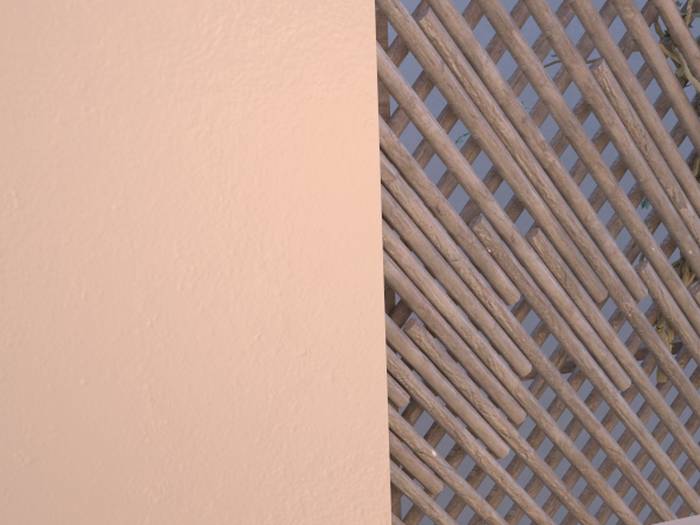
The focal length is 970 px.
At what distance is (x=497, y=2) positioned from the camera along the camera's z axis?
208cm

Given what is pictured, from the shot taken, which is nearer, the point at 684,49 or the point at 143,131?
the point at 143,131

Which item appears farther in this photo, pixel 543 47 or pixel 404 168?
pixel 543 47

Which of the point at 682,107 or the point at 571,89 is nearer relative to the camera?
the point at 682,107

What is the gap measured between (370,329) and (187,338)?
6 cm

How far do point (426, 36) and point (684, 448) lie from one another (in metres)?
1.14

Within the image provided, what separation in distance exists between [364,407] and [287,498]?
4cm

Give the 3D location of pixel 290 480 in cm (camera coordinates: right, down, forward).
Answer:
(-2, 7, 31)

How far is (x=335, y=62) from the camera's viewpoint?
31cm

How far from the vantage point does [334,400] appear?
12.4 inches

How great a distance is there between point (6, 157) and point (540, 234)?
1945 mm

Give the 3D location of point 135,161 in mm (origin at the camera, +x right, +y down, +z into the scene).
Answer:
(-58, -25, 288)

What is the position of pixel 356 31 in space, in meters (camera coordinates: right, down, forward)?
(0.00, -0.06, 0.32)

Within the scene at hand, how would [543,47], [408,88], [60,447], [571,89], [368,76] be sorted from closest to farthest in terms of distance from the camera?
[60,447] → [368,76] → [408,88] → [543,47] → [571,89]

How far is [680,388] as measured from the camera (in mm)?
2413

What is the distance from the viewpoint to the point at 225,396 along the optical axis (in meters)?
0.30

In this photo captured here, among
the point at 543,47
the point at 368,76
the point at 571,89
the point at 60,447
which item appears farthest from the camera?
the point at 571,89

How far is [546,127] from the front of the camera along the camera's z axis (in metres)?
3.94

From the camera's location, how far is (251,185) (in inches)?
11.9

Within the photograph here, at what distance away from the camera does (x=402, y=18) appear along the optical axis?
1980 millimetres

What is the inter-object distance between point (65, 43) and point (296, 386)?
108 mm

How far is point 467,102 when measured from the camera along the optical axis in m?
2.05

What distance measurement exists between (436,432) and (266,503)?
1.84 m
